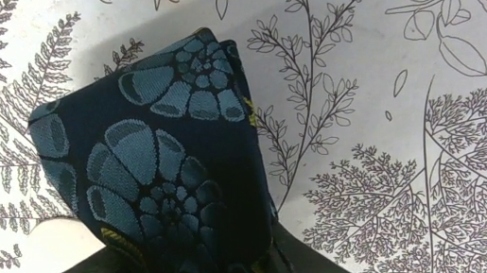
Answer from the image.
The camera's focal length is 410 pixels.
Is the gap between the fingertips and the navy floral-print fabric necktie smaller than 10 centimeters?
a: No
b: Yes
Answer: b
